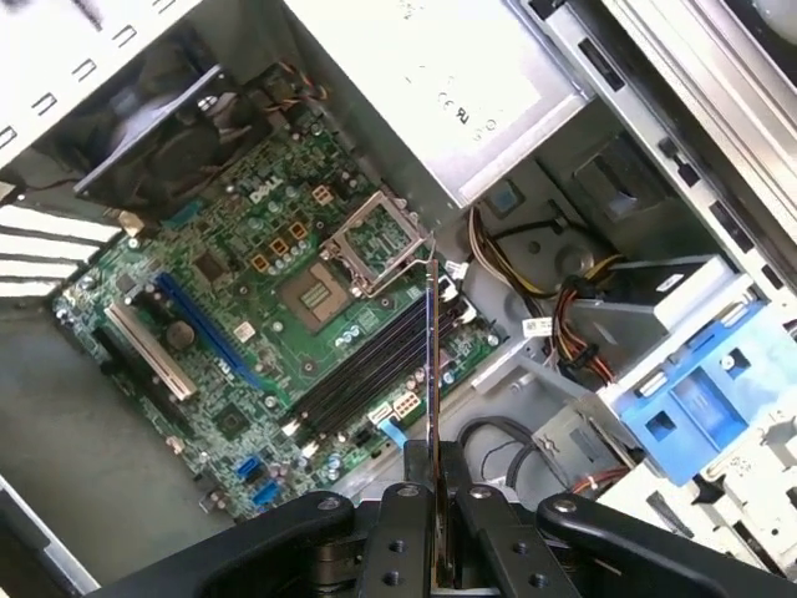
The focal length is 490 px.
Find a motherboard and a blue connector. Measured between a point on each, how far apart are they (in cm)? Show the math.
Motherboard: at (258, 324), depth: about 36.6 cm
Blue connector: at (269, 491), depth: about 36.6 cm
Offset across the image: about 12.5 cm
Depth offset = 36.6 - 36.6 = 0.0 cm
Distance = sqrt(offset across the image^2 + depth offset^2) = sqrt(12.5^2 + 0.0^2) = 12.5 cm
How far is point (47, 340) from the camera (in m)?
0.342
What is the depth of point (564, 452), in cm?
32.9
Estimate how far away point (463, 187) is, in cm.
22.3
